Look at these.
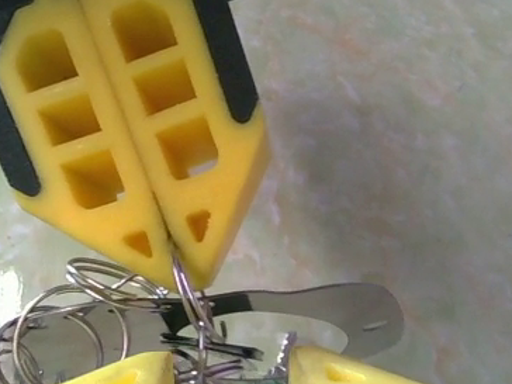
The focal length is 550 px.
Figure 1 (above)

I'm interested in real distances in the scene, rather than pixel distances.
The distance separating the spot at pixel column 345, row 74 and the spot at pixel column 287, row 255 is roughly 0.163 meters.
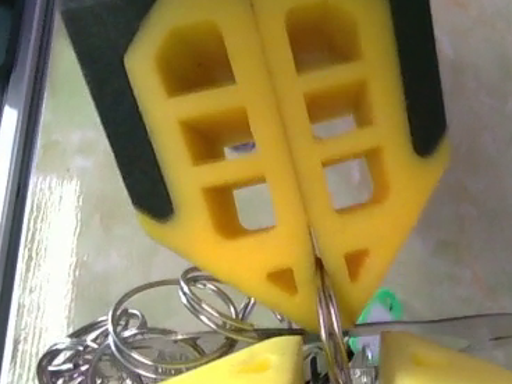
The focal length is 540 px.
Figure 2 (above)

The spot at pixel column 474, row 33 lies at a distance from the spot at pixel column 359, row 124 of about 0.339 meters.
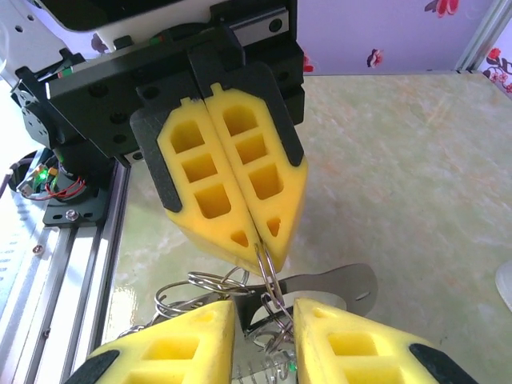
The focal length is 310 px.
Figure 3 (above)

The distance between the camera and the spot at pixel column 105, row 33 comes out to 0.109 meters.
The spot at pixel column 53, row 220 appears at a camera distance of 0.365 meters.
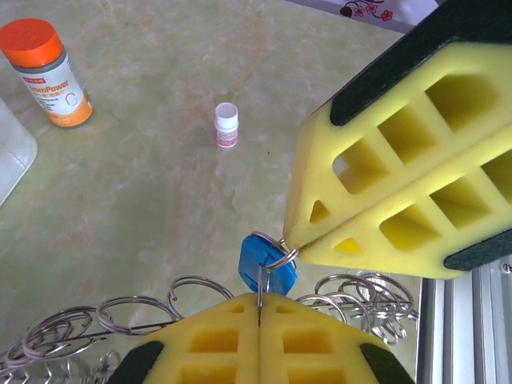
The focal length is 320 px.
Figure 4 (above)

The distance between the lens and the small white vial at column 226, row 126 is 0.355 meters.
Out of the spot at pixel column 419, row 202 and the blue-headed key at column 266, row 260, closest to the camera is the spot at pixel column 419, row 202.
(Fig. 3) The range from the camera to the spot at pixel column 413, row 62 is 0.728 meters.
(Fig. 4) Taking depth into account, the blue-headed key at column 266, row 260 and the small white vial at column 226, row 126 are 0.274 meters apart.
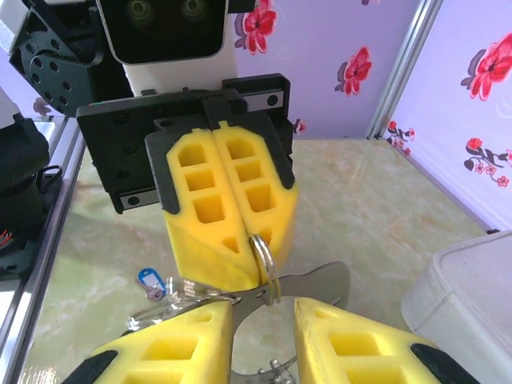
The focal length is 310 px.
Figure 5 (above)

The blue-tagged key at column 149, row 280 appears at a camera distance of 0.385 meters.
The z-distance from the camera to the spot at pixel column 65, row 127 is 0.632 meters.
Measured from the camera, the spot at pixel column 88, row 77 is 0.203 meters away.
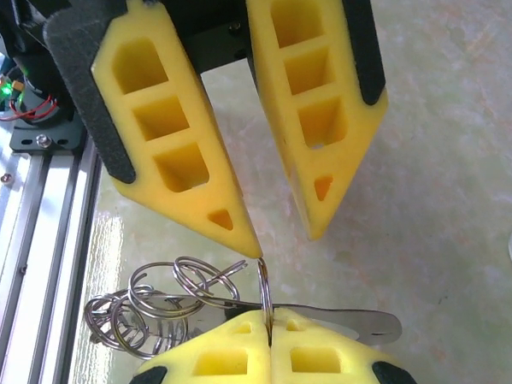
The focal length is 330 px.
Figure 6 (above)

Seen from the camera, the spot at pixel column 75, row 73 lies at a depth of 0.075 meters.
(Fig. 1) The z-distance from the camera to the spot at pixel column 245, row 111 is 0.103 meters.
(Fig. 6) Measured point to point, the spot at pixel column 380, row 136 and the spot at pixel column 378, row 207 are 0.097 meters apart.
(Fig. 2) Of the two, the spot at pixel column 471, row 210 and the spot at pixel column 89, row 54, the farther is the spot at pixel column 471, row 210.
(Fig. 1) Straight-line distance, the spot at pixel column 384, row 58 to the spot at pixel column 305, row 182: 0.137 meters.
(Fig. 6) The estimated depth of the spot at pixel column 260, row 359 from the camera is 0.065 meters.
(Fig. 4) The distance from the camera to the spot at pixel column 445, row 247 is 0.072 meters.
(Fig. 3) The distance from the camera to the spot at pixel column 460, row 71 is 0.698 meters.
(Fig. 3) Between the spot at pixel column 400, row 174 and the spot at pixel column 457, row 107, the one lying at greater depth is the spot at pixel column 457, row 107.
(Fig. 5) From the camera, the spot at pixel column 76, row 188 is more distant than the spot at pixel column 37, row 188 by 0.086 meters.
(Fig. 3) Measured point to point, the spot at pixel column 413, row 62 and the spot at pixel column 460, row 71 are 0.101 meters apart.
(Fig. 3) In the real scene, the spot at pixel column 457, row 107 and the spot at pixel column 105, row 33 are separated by 0.649 meters, point to point.
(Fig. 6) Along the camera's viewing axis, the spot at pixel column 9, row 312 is 0.284 meters out.
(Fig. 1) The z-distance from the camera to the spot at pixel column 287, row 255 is 0.352 meters.
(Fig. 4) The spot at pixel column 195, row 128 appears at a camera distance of 0.400 meters.
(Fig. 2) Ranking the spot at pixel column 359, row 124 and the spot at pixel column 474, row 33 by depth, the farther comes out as the spot at pixel column 474, row 33.
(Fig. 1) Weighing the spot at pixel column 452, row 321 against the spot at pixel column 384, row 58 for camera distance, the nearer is the spot at pixel column 452, row 321.
